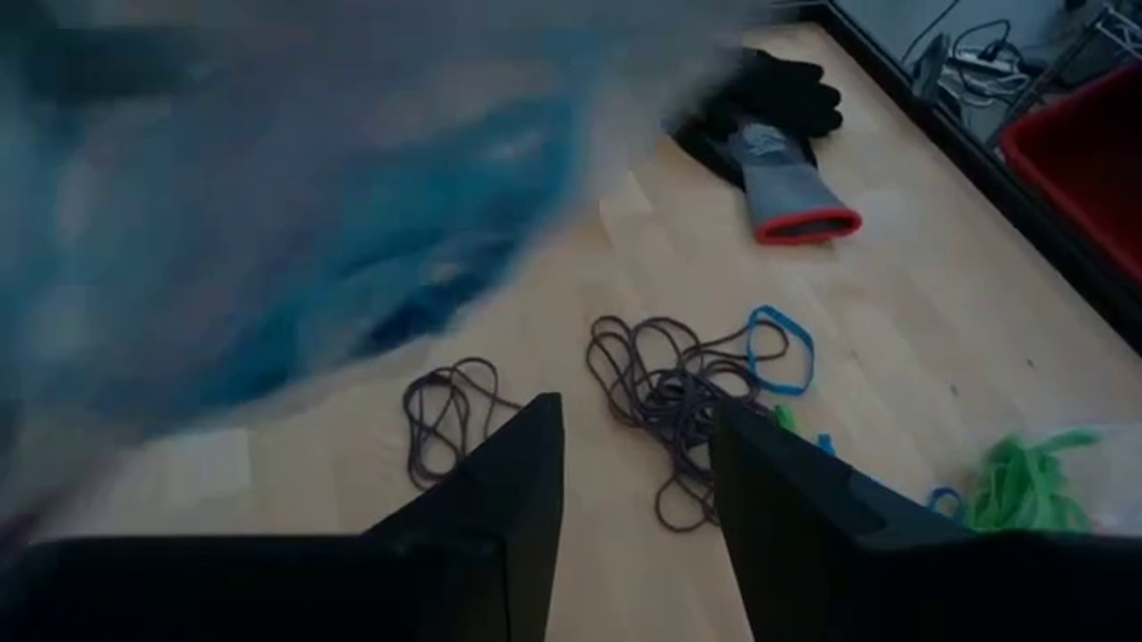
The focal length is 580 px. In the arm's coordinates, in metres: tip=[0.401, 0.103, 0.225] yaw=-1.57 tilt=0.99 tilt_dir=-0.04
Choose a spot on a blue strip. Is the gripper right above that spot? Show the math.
Blue strip: pixel (768, 311)
Where the gripper would land: (570, 623)
Error right in the picture ≈ 0.139 m
Error up in the picture ≈ 0.202 m
Picture right, in the arm's axes = (cos(yaw), sin(yaw)) = (cos(-1.57), sin(-1.57)) = (0.001, -1.000)
Picture up, in the arm's axes = (-sin(yaw), cos(yaw)) = (1.000, 0.001)
Move = error right × picture right + error up × picture up = 0.139 × (0.001, -1.000) + 0.202 × (1.000, 0.001) = (0.202, -0.139) m
Target = tip + move = (0.401, 0.103) + (0.202, -0.139) = (0.603, -0.036) m
Length of the move = √(0.202² + (-0.139)²) = 0.245 m
Lined up (within 0.02 m)? 0.245 ≥ 0.02, so no
